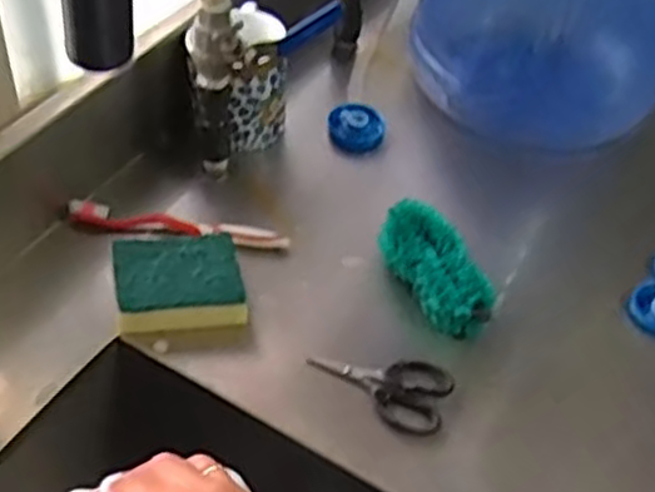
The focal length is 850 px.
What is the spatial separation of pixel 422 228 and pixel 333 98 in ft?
0.990

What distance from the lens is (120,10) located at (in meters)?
0.241

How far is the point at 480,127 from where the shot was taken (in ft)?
2.781

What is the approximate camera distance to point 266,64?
697mm

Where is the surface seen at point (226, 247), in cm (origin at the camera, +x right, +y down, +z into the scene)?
(-8.1, 0.1, 68.1)

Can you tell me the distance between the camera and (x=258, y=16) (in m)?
0.791

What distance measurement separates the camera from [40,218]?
0.715 meters

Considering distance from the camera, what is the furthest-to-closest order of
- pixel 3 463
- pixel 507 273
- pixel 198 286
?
pixel 507 273
pixel 198 286
pixel 3 463

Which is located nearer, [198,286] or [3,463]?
[3,463]

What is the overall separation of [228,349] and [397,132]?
1.150 ft

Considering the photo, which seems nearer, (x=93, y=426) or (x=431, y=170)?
(x=93, y=426)

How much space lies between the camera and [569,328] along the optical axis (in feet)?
2.706

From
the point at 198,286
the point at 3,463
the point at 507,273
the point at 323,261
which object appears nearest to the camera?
the point at 3,463

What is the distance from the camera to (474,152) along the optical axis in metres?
0.863

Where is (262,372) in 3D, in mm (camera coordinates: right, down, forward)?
(-50, 97, 650)

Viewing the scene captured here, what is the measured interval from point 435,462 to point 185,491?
23.6cm

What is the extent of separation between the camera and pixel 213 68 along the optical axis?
2.275 ft

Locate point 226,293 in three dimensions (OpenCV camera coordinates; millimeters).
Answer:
(-78, 36, 651)

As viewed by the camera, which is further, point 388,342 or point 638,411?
point 638,411

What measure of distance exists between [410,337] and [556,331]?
7.91 inches

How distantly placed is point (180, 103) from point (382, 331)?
29.4 centimetres

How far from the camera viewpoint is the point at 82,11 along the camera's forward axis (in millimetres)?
236

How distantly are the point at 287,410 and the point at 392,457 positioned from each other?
0.273 ft
